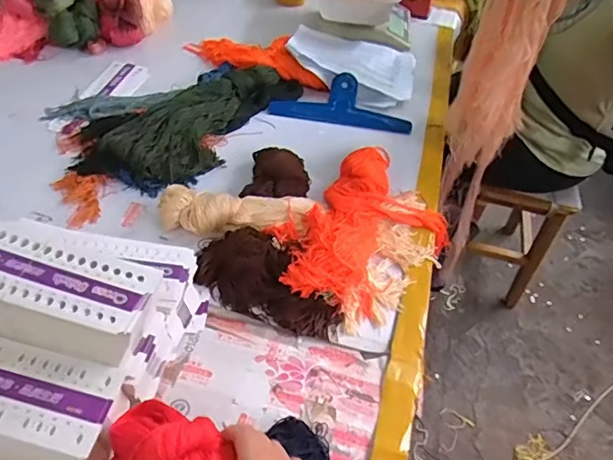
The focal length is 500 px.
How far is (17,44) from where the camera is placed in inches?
44.65

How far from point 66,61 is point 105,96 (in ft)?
0.58

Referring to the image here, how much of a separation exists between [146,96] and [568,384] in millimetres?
1443

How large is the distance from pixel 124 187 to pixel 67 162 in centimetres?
12.9

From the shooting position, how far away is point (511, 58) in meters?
0.87

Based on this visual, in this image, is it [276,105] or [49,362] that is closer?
[49,362]

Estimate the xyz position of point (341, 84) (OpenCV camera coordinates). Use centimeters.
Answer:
(7.4, -31.1, 106.6)

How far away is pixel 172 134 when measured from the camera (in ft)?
3.01

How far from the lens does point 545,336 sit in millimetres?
1634

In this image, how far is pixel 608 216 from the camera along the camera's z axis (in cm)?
243.9

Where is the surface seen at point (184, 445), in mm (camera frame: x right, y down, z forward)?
(-102, 180, 413)

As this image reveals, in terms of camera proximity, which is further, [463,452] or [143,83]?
[463,452]

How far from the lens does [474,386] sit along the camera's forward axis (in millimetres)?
1485

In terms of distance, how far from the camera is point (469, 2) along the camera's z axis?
1.65 m

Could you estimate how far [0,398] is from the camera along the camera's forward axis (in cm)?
46.6

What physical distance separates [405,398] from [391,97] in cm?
71.3

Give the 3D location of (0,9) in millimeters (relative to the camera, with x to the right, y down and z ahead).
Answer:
(-706, -509, 1120)

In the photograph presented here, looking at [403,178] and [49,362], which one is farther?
[403,178]

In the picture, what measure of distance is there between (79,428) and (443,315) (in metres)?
1.35

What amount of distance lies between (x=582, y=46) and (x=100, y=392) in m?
1.14

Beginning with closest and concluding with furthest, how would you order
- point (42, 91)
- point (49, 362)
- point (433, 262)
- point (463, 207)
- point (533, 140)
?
point (49, 362) < point (433, 262) < point (42, 91) < point (533, 140) < point (463, 207)

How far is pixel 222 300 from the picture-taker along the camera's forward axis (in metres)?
0.73

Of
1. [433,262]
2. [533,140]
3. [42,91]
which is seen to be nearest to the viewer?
[433,262]
